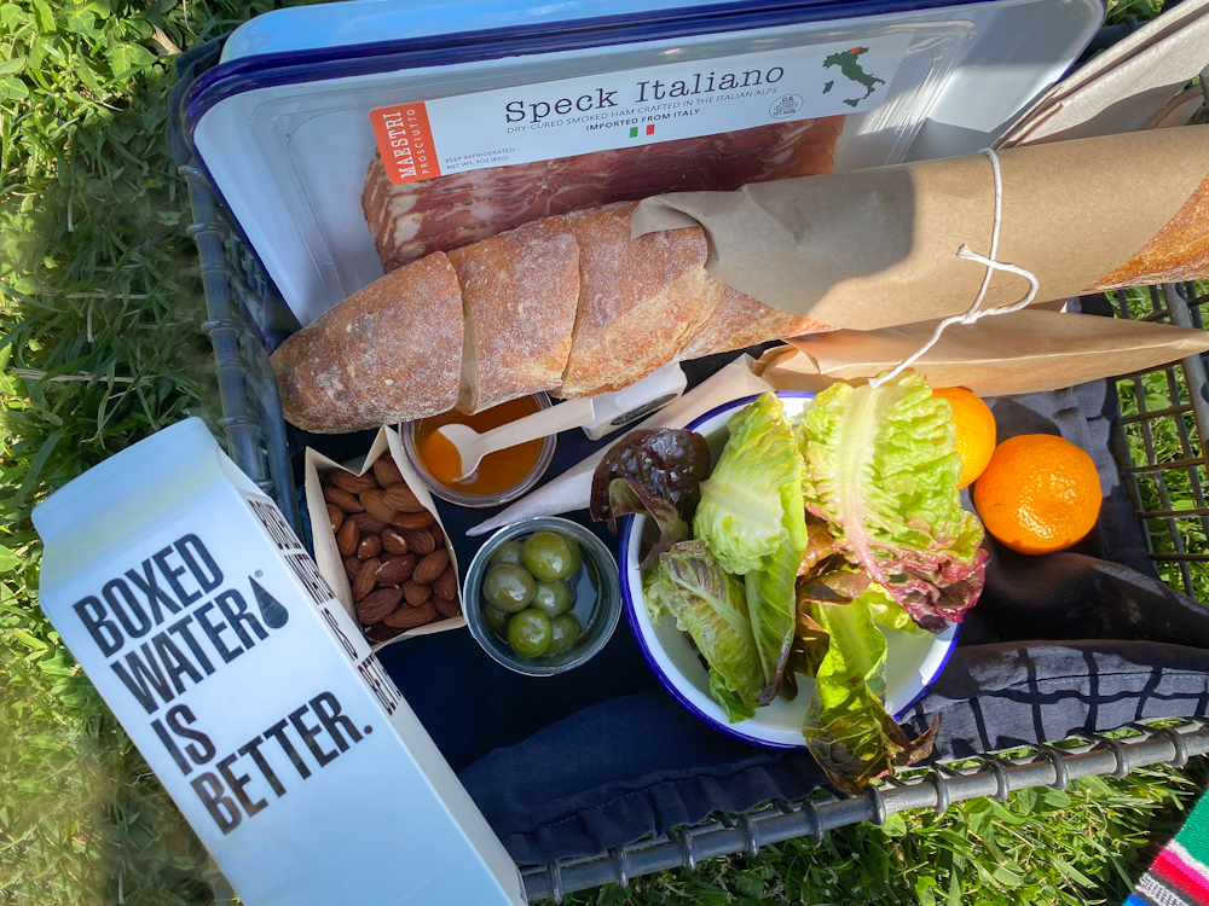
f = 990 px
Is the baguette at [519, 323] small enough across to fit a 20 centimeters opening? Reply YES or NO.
YES
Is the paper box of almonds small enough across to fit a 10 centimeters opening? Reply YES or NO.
YES
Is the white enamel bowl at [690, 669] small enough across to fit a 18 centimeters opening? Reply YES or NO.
YES
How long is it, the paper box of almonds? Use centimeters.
I make the paper box of almonds about 9.9 centimeters.
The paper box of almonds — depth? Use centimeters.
I'd say 45.8 centimeters.
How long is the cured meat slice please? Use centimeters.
That's around 21.1 centimeters.
